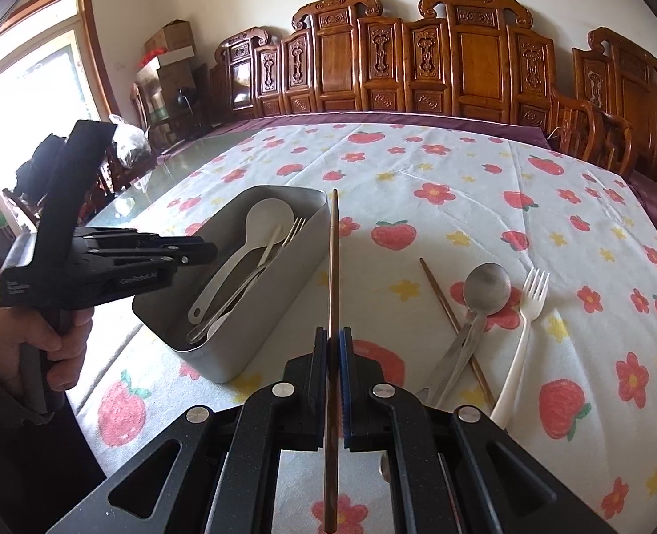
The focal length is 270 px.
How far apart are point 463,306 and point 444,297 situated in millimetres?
19

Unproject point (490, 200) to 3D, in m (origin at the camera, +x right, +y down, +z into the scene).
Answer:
(0.215, -0.088, 0.311)

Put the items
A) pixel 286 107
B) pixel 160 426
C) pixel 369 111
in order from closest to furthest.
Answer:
pixel 160 426 < pixel 369 111 < pixel 286 107

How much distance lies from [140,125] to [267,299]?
83.87 inches

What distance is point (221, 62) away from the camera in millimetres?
1413

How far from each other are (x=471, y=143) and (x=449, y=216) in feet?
0.942

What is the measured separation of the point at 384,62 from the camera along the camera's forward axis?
1001mm

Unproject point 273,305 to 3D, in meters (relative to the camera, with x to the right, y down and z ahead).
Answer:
(-0.046, 0.032, 0.222)

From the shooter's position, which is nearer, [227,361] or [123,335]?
[227,361]

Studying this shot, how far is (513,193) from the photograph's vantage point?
31.6 centimetres

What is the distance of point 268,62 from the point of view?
127.9 centimetres

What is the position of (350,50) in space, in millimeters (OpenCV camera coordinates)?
(103, -1070, 1037)

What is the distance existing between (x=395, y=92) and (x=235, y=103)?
1.105 metres

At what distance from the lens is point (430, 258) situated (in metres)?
0.257

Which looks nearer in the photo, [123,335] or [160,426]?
[160,426]

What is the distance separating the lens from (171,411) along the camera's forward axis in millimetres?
181

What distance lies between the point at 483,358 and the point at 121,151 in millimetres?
2153

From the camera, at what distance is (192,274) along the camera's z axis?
0.898 ft

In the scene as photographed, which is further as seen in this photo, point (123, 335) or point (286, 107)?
point (286, 107)

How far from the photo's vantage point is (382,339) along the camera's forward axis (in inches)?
8.10

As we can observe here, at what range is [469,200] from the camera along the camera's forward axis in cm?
31.8

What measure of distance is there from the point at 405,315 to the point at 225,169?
1.700ft

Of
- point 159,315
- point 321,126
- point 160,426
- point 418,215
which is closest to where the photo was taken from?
point 160,426
